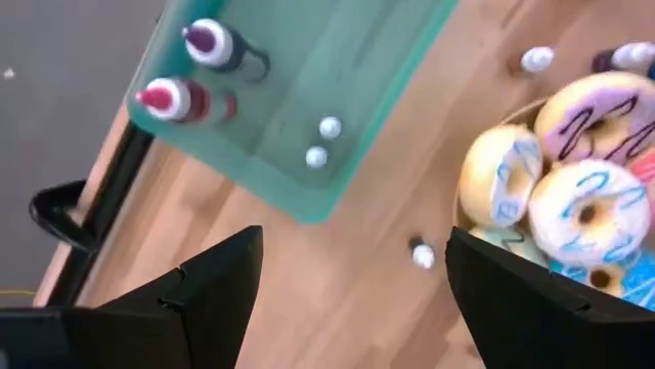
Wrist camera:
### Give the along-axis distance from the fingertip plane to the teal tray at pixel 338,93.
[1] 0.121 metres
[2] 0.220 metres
[2] 0.220 metres

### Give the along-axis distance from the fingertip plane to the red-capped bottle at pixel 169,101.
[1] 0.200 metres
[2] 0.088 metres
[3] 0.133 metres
[3] 0.133 metres

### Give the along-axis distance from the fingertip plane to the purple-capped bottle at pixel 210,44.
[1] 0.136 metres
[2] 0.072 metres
[1] 0.136 metres

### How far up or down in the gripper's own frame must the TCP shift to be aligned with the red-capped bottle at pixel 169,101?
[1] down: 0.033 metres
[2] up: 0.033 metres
[2] up: 0.033 metres

